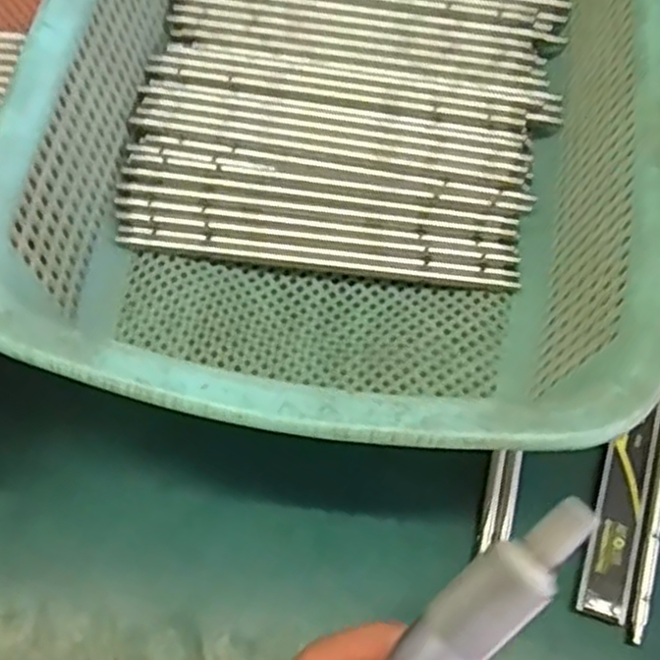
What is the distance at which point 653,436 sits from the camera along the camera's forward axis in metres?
0.289

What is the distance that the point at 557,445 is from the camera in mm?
206

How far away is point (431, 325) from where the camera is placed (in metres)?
0.307

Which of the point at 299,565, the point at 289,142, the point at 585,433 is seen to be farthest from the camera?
the point at 289,142

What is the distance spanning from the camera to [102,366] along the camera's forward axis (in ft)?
0.691

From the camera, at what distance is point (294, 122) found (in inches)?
13.00

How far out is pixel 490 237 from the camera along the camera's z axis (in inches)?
12.37

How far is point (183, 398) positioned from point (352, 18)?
0.221 meters

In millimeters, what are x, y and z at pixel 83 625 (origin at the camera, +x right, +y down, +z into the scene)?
(-89, 107, 262)

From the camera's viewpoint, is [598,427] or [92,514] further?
[92,514]

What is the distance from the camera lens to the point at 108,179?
315 mm

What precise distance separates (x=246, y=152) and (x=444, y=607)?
21.0 centimetres

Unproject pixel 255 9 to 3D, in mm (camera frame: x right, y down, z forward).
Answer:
(-34, -143, 353)

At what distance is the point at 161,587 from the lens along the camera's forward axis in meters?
0.267

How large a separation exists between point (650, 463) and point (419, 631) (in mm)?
142

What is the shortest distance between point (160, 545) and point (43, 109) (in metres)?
0.161

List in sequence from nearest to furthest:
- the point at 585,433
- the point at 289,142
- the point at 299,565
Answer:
1. the point at 585,433
2. the point at 299,565
3. the point at 289,142

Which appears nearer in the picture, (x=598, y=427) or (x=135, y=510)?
(x=598, y=427)

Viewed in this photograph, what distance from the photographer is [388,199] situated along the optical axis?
32.0 cm

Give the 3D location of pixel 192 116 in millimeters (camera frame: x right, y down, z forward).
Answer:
(-59, -90, 327)

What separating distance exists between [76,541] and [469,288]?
18.3 cm

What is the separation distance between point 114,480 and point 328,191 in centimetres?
14.5
